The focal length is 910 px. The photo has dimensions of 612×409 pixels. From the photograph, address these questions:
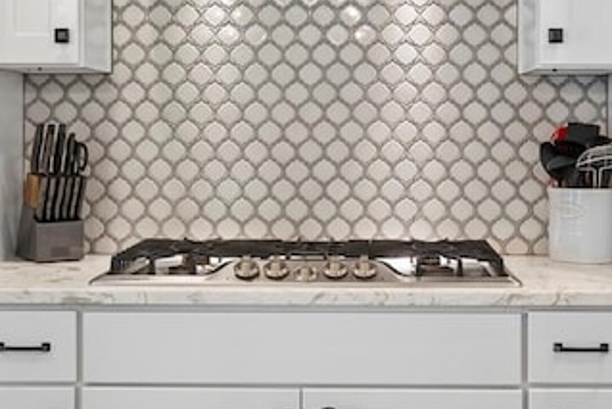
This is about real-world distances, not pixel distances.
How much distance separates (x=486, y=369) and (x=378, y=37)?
1.03m

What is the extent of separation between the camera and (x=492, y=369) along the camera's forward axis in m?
2.06

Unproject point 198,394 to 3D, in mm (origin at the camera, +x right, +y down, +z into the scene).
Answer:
(-239, 421, 2095)

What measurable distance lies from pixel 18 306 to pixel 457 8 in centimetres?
142

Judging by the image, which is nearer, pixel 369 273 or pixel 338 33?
pixel 369 273

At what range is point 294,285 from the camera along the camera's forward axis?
83.1 inches

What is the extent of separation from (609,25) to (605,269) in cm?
62

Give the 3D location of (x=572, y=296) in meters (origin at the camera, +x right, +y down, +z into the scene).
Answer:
(0.59, 0.20, 2.03)

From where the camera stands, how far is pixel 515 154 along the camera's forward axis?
262cm

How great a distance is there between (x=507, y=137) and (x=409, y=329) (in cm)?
80

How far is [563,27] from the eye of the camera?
2.27m

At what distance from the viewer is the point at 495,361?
2.06 m

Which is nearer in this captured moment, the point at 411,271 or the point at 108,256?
the point at 411,271

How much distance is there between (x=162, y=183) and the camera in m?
2.67

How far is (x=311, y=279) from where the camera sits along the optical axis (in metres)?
2.16

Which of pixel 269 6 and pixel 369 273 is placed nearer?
pixel 369 273

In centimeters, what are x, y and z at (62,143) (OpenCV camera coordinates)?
(-66, -17, 248)

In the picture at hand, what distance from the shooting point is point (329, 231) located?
2673 millimetres

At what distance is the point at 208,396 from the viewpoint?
2.09m

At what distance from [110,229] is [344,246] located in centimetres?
69

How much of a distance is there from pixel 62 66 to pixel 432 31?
40.6 inches
